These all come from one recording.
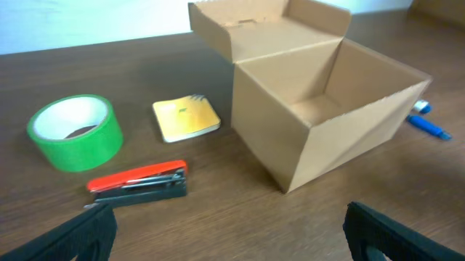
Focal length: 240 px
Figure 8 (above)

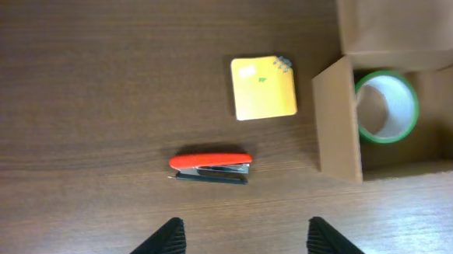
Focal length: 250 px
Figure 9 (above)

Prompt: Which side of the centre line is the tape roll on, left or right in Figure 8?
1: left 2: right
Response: 1

